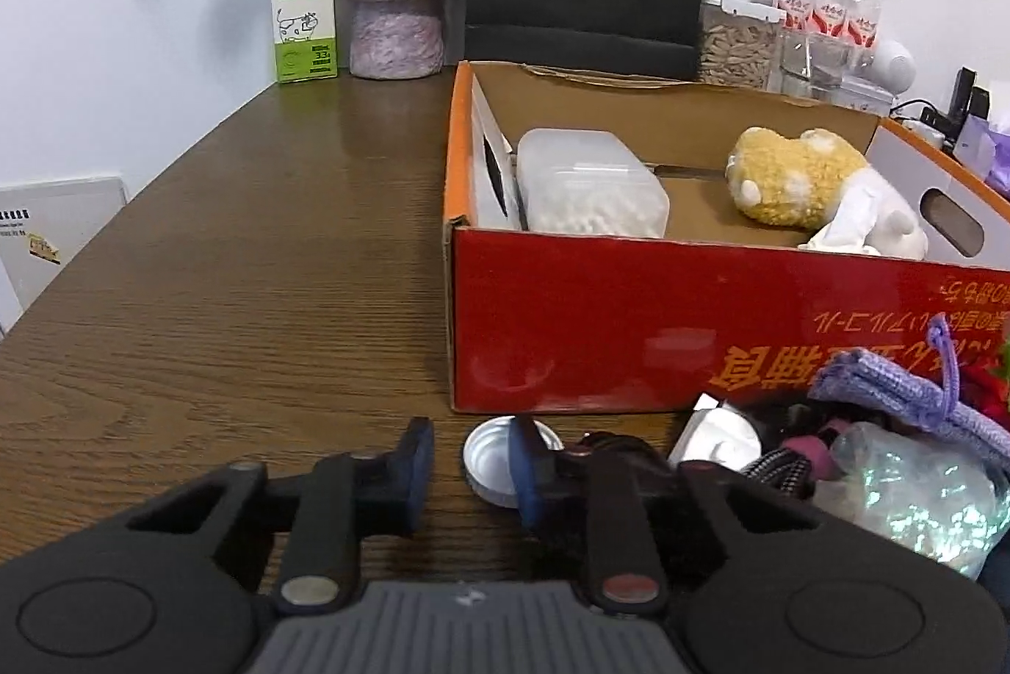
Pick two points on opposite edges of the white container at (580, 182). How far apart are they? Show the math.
Physical span ≈ 7.0 cm
Edge pixels: (517, 179), (661, 186)
Span in the image = √((661 - 517)² + (186 - 179)²) = 144 px
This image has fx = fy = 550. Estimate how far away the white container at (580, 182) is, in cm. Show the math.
Depth = focal length · physical span / span in the image = 550 · 7.0 / 144 = 26.7 cm
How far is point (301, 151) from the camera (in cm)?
39.2
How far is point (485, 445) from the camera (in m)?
0.166
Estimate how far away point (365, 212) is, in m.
0.312
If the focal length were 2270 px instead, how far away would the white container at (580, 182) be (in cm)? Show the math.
Depth = focal length · physical span / span in the image = 2270 · 7.0 / 144 = 110.3 cm
